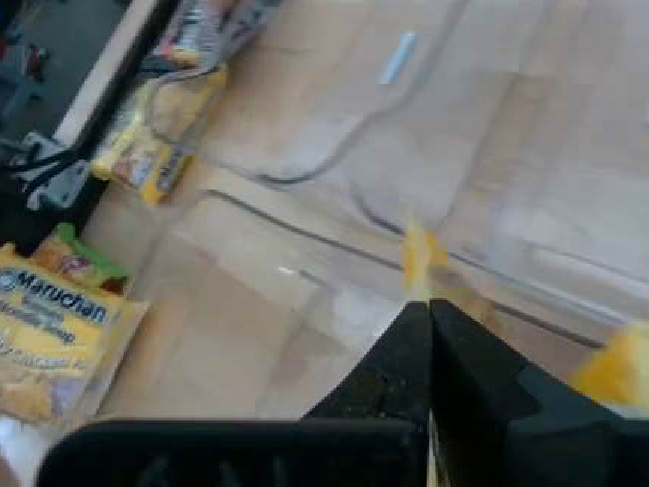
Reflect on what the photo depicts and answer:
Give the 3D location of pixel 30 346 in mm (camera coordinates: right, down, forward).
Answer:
(-217, 77, 385)

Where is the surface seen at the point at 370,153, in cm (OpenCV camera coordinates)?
(3.2, -6.0, 32.0)

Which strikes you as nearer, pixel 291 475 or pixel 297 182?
pixel 291 475

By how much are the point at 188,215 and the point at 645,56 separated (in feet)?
1.121

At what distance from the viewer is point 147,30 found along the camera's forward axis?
0.543m

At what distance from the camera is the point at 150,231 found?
441 millimetres

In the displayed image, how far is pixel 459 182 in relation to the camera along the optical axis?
0.273 metres

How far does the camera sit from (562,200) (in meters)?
0.234

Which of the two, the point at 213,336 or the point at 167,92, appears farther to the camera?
the point at 167,92

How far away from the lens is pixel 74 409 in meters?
0.375

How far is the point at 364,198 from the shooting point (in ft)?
1.019

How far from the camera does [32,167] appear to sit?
520 millimetres

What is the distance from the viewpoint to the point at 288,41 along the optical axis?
41.7cm

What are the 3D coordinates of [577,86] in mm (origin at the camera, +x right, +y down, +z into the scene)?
(138, -86, 249)

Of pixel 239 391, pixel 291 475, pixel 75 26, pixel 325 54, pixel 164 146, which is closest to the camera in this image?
pixel 291 475

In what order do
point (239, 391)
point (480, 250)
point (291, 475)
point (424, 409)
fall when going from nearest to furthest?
point (291, 475) < point (424, 409) < point (480, 250) < point (239, 391)

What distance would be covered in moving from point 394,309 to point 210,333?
14.7 centimetres

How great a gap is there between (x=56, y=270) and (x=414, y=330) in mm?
435

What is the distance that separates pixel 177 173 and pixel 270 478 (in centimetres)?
42.2

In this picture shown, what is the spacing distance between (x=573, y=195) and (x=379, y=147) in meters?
0.129

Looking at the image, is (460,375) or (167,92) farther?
(167,92)

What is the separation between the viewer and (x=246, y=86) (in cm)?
43.1

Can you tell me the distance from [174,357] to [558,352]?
0.266 m
